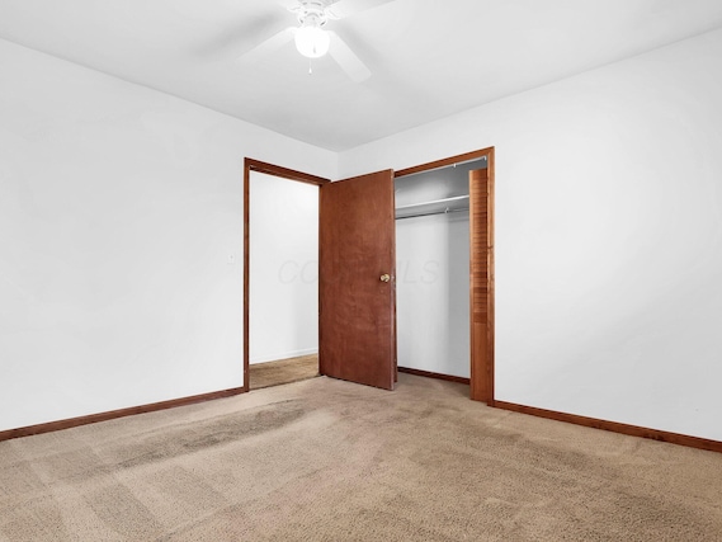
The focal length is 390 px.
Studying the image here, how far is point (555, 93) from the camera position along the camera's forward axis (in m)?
3.00

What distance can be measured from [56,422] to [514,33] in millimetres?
3880

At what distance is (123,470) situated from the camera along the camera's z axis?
205 cm

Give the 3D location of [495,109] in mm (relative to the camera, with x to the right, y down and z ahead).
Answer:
(1137, -1362, 3312)

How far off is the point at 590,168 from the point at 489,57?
3.50 feet

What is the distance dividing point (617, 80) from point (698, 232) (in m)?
1.17

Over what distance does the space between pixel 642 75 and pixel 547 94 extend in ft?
1.97

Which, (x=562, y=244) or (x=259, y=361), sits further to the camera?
(x=259, y=361)

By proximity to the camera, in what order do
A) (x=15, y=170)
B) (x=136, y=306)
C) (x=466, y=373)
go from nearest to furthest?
(x=15, y=170), (x=136, y=306), (x=466, y=373)

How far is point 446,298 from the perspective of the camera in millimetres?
4359

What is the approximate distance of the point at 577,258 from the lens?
286 centimetres

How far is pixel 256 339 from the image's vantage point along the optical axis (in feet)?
16.7

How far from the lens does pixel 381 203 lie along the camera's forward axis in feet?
12.7

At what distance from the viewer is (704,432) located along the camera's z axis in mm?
2366

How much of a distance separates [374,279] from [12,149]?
9.51 feet

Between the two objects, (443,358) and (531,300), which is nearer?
(531,300)

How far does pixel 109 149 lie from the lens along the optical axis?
2.89 m

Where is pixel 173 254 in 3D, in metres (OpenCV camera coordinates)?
(-1.55, -0.14, 3.21)

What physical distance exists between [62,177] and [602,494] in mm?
3700

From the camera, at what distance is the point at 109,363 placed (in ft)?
9.35

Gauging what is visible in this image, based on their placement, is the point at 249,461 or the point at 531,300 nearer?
the point at 249,461

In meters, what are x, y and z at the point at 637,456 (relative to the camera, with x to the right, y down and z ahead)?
(1.60, 1.07, 2.27)

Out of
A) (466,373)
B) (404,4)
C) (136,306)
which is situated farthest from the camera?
(466,373)
